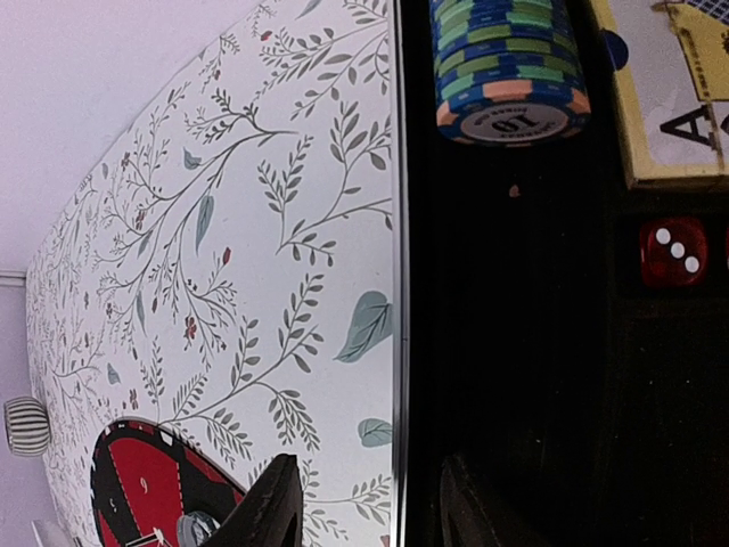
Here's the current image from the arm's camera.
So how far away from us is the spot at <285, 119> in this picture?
It's about 16.8 centimeters away.
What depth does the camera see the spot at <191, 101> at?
22.0 centimeters from the camera.
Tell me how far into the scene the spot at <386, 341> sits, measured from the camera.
Roughly 13.2 centimeters.
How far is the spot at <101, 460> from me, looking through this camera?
That's 28.9 centimeters.
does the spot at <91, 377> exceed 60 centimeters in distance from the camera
no
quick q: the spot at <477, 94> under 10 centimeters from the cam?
yes
